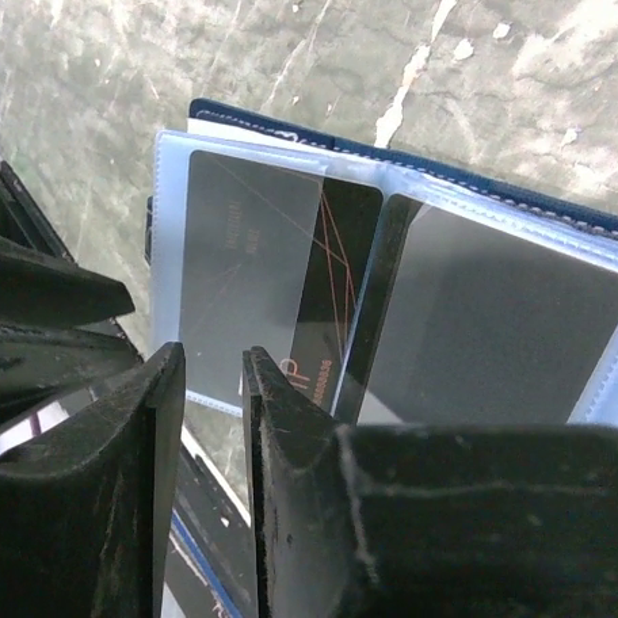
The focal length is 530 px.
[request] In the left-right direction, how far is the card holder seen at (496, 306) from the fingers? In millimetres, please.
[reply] Right by 61 mm
